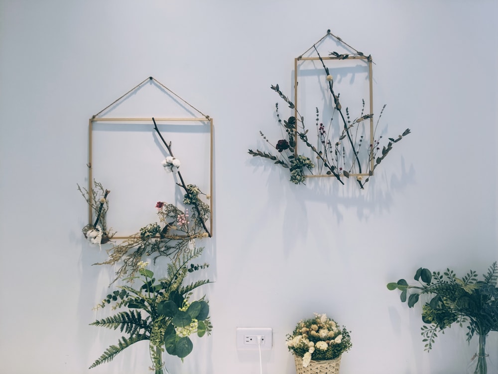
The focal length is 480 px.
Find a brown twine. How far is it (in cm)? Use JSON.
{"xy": [161, 86], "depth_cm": 160.8}
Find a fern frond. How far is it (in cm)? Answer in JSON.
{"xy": [117, 349], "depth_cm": 143.6}
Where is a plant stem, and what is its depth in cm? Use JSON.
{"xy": [341, 116], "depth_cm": 160.5}
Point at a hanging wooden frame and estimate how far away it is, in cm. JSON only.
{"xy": [150, 123], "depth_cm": 160.6}
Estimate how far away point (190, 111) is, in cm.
160.9
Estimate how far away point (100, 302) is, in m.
1.61
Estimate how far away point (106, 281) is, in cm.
160.3
